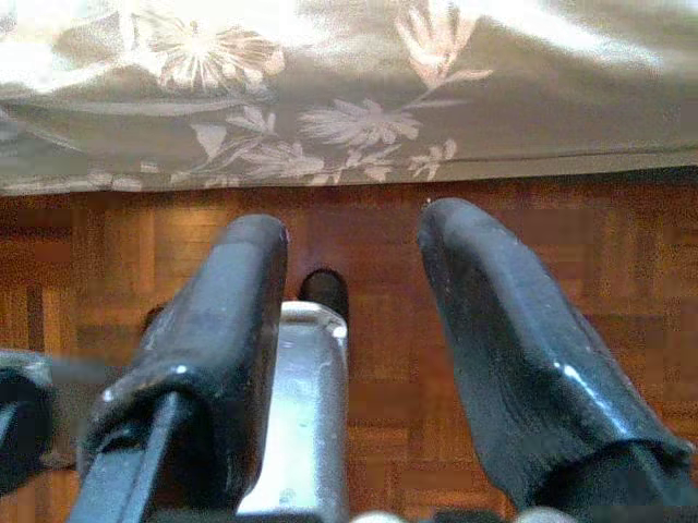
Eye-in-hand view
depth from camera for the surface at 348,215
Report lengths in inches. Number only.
26.0
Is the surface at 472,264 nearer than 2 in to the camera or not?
no
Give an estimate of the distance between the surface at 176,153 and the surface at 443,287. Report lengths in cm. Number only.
40.2
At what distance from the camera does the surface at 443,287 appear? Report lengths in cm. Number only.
8.7
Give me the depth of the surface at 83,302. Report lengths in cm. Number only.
69.5
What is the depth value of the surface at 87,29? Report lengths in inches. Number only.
10.3
